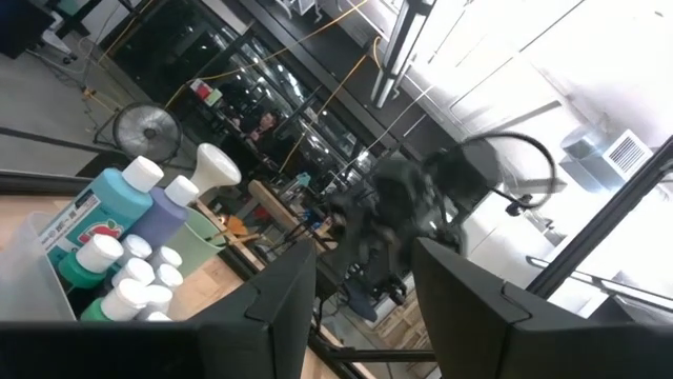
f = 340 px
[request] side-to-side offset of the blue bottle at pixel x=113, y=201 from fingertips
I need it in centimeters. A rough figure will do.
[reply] left: 20
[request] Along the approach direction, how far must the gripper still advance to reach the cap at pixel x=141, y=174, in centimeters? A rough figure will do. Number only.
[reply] 19
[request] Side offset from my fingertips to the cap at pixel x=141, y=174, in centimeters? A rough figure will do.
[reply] left: 19
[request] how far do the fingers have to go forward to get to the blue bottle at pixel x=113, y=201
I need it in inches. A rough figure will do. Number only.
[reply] 7
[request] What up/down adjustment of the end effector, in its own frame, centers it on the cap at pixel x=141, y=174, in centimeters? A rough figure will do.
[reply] down: 3
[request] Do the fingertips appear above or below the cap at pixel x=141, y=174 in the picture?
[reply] below
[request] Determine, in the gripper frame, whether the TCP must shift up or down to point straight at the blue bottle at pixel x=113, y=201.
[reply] down
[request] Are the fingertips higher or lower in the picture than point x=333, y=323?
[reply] higher
